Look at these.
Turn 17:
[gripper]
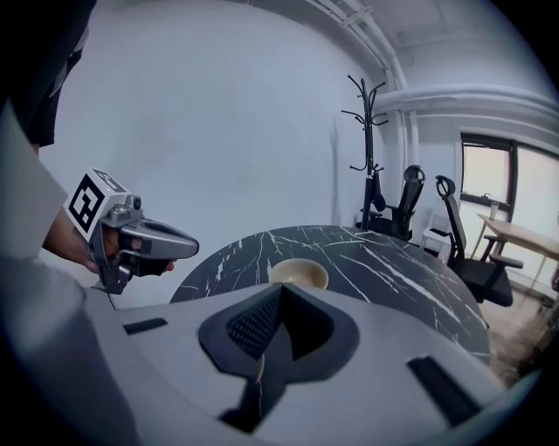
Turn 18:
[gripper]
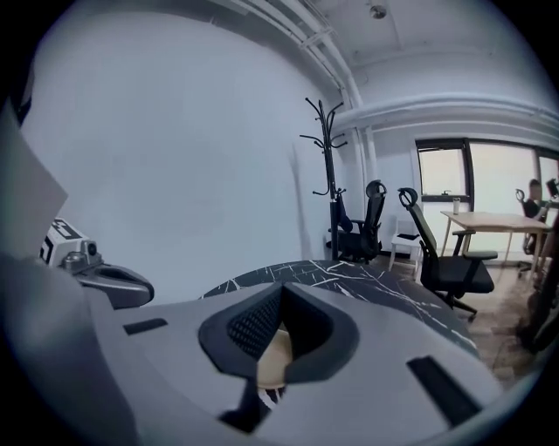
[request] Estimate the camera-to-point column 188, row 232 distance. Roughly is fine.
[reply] 562 millimeters
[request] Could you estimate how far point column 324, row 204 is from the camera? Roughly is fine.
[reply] 1513 millimeters
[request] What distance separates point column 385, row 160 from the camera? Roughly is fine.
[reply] 1531 millimeters
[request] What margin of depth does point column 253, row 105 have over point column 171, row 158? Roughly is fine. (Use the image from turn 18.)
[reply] 286 millimeters
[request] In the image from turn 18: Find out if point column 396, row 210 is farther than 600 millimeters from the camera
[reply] Yes
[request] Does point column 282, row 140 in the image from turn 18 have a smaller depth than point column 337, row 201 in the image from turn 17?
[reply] Yes
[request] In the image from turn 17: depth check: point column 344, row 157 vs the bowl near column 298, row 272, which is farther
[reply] Point column 344, row 157
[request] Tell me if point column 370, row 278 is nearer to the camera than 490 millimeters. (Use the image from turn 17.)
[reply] Yes
